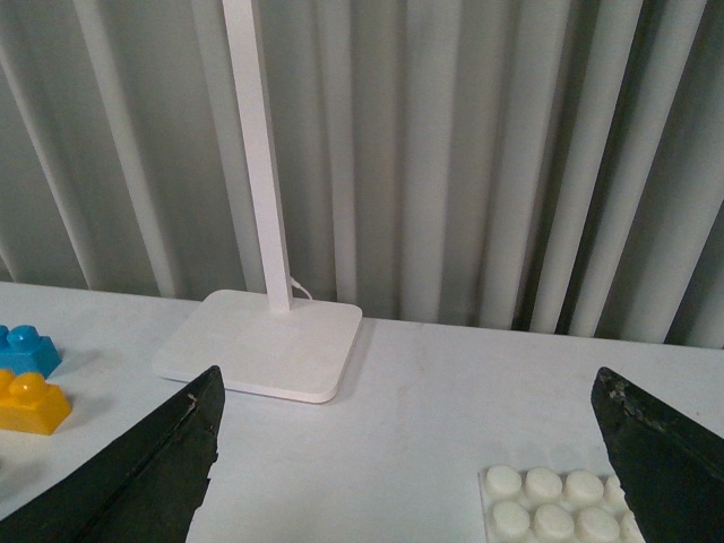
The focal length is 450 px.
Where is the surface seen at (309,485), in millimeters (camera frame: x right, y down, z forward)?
(-44, 173, 372)

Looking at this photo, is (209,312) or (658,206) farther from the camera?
(209,312)

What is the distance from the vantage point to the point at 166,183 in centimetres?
61.0

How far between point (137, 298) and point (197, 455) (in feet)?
1.97

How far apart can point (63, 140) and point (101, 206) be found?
9.6cm

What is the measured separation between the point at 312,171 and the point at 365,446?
0.33 metres

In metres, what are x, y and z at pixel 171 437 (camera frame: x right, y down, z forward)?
(-0.033, 0.027, 0.076)

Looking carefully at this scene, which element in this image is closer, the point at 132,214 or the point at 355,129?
the point at 355,129

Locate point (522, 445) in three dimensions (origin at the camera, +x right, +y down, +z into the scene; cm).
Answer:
(14.4, 15.2, 40.5)

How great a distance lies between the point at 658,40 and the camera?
1.317 ft

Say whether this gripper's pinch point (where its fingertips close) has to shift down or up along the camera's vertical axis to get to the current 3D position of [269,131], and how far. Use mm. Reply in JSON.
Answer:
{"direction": "up", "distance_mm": 167}

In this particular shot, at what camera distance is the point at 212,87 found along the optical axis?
20.01 inches

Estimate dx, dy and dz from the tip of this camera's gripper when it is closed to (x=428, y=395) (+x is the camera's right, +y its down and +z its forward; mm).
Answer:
(59, 98, 359)

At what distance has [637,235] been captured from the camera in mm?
517

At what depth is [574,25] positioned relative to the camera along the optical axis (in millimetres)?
436

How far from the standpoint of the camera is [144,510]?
7.0cm

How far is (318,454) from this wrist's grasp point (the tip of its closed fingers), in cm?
33.0

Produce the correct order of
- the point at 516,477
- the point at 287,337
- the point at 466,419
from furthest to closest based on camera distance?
1. the point at 287,337
2. the point at 466,419
3. the point at 516,477

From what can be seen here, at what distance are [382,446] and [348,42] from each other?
0.40 meters

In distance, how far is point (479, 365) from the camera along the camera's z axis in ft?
1.64

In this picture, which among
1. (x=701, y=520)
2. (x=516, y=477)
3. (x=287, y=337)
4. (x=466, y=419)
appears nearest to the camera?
(x=701, y=520)

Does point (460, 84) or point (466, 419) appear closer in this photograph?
point (466, 419)

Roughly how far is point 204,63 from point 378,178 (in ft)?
0.77

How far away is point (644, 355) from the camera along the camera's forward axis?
512 millimetres

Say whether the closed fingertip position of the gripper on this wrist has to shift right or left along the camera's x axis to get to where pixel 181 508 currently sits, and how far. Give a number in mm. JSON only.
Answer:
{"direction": "left", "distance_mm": 41}

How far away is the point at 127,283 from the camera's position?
70.8cm

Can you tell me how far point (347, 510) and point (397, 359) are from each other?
0.19m
